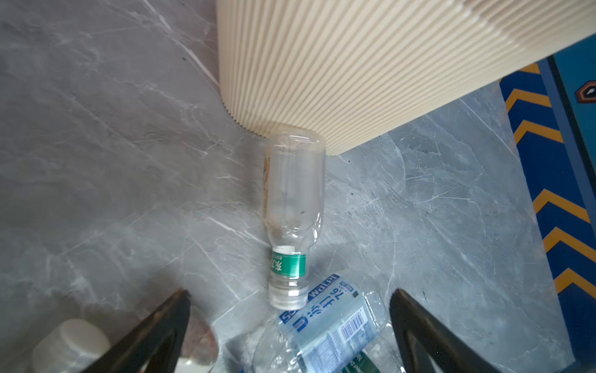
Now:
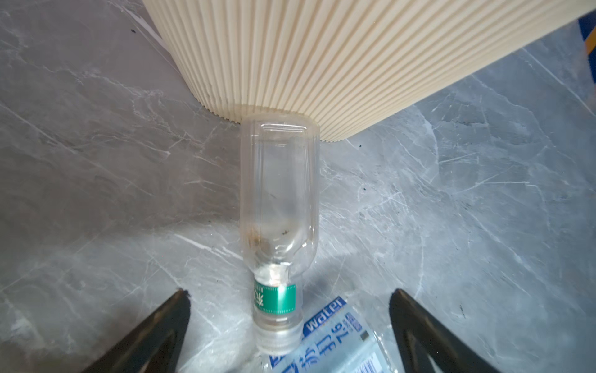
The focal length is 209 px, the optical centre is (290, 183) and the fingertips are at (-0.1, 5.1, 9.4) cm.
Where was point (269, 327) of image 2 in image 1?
[284, 287]
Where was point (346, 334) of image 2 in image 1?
[342, 293]
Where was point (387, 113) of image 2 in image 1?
[370, 137]
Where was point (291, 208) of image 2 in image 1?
[305, 200]
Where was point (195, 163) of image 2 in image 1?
[225, 163]
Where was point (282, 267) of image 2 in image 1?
[297, 240]
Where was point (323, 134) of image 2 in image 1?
[325, 148]
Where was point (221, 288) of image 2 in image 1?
[242, 263]
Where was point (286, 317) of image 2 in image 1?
[297, 281]
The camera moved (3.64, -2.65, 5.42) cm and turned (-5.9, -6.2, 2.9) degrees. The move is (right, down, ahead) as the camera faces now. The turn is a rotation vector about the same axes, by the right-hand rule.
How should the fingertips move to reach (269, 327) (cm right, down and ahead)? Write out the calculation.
Same point in image 1: (284, 287)
Lens distortion: small
Without the rotation = (284, 287) rotated by (5.9, 6.2, -2.9) degrees = (311, 261)
Shift in y = 261 − 327 = -66 px
Pixels from centre = 261 − 183 = 78 px
Depth = (focal length × move down − pixels from centre × move ahead) ÷ shift = (209 × (-2.65) − 78 × 5.42) ÷ (-66) = (-553.85 − 422.76) ÷ (-66) = -976.61 ÷ (-66) = 14.8 cm
Right of the camera ≈ -1.5 cm
Down from the camera ≈ 9.5 cm
From the fingertips = (right, down, depth) − fingertips = (-1.5, 9.5, 14.8) − (-0.1, 5.1, 9.4) = (-1.4, 4.4, 5.4) cm
Between the fingers? no
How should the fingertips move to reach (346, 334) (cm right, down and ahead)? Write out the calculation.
Same point in image 1: (342, 293)
Lens distortion: small
Without the rotation = (342, 293) rotated by (5.9, 6.2, -2.9) degrees = (369, 267)
Shift in y = 267 − 334 = -67 px
Pixels from centre = 267 − 183 = 84 px
Depth = (focal length × move down − pixels from centre × move ahead) ÷ shift = (209 × (-2.65) − 84 × 5.42) ÷ (-67) = (-553.85 − 455.28) ÷ (-67) = -1009.13 ÷ (-67) = 15.1 cm
Right of the camera ≈ 4.1 cm
Down from the camera ≈ 10.2 cm
From the fingertips = (right, down, depth) − fingertips = (4.1, 10.2, 15.1) − (-0.1, 5.1, 9.4) = (4.2, 5.1, 5.7) cm
Between the fingers? no
